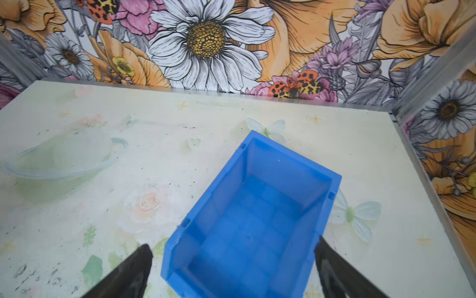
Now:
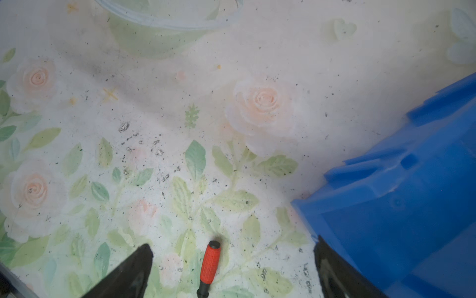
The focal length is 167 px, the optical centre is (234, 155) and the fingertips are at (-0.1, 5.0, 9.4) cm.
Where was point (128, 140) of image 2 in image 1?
[23, 282]
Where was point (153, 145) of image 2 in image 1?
[51, 276]
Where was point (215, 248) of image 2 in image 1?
out of view
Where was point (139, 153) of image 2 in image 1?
[35, 291]
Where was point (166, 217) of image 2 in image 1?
out of view
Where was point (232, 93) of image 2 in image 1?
[124, 205]
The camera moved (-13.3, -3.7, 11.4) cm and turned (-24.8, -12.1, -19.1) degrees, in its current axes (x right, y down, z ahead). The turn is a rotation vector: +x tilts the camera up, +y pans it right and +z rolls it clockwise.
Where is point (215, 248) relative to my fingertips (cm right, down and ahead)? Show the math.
Match in image 1: out of view, so can't triangulate
Depth by eye ~ 20.5 cm
Right of the camera ~ -2.3 cm
Down from the camera ~ 10.7 cm
Offset = (right, down, depth) - fingertips = (-2.3, 10.7, 20.5) - (-0.1, 5.0, 9.4) = (-2.2, 5.7, 11.1) cm
Would closing now pinch that exact spot? no
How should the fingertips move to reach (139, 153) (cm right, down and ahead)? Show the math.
Match in image 1: (35, 291)
Lens distortion: small, but non-square pixels can throw off triangulation
Depth by eye ~ 24.2 cm
Right of the camera = (x - centre x) * depth / focal length = (139 - 234) * 24.2 / 167 = -13.8 cm
Down from the camera = (y - centre y) * depth / focal length = (153 - 155) * 24.2 / 167 = -0.3 cm
Offset = (right, down, depth) - fingertips = (-13.8, -0.3, 24.2) - (-0.1, 5.0, 9.4) = (-13.7, -5.3, 14.8) cm
Would closing now pinch that exact spot? no
